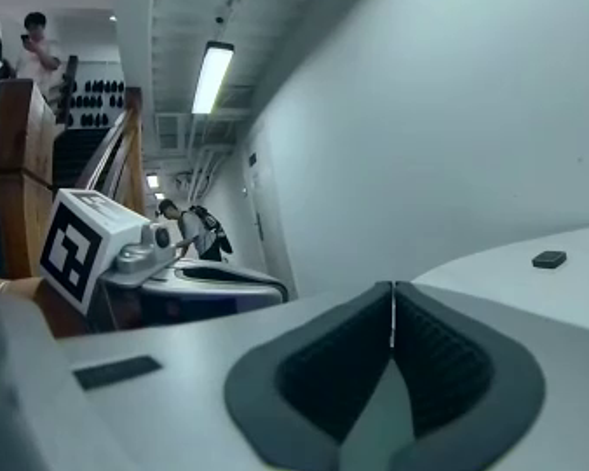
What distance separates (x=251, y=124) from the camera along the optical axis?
344.8cm

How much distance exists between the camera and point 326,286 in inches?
94.07

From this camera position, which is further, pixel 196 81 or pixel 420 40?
pixel 196 81

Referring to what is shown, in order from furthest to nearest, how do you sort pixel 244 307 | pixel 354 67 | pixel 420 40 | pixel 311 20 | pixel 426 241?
pixel 311 20, pixel 354 67, pixel 426 241, pixel 420 40, pixel 244 307

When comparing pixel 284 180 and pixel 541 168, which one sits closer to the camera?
pixel 541 168

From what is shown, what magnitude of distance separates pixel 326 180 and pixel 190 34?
1.896 m

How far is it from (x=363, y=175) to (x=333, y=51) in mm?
924

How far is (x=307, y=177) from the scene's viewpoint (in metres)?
2.251

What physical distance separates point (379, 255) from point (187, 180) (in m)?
5.077

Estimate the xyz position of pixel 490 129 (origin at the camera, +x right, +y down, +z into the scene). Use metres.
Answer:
(0.728, -0.371, 0.750)

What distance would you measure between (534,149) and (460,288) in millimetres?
577

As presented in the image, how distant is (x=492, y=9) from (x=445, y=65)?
318 millimetres

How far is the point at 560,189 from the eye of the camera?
576 mm

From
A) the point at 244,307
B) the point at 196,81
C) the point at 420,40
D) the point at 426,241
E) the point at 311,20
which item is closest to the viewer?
the point at 244,307

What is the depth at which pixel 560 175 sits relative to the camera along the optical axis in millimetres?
563

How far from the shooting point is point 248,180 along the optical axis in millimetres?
3977

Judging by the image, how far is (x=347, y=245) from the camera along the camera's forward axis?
1913 millimetres

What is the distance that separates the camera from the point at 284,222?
9.643 feet

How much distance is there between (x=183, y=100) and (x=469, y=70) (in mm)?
3698

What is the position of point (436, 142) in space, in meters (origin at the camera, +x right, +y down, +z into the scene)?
(0.621, -0.399, 1.003)

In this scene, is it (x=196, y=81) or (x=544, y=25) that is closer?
(x=544, y=25)

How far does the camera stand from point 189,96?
332.9 centimetres

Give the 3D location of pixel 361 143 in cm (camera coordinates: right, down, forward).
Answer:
(38.9, -54.6, 150.0)
